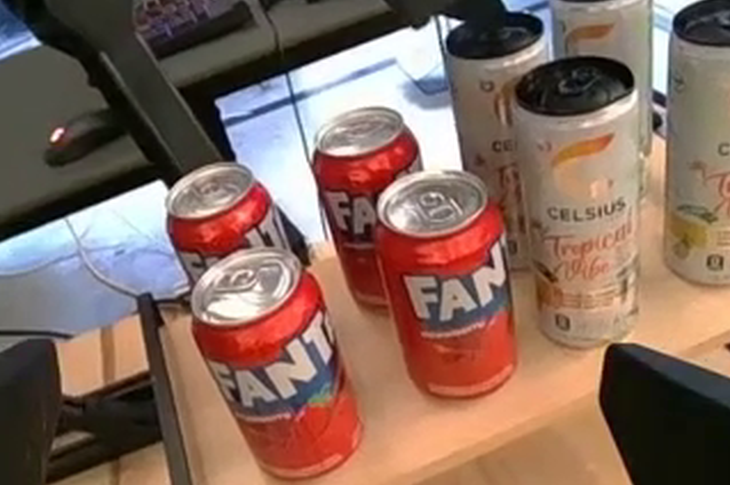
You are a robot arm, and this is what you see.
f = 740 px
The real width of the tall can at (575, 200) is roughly 5.6 cm.
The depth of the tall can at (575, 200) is 35.8 cm.
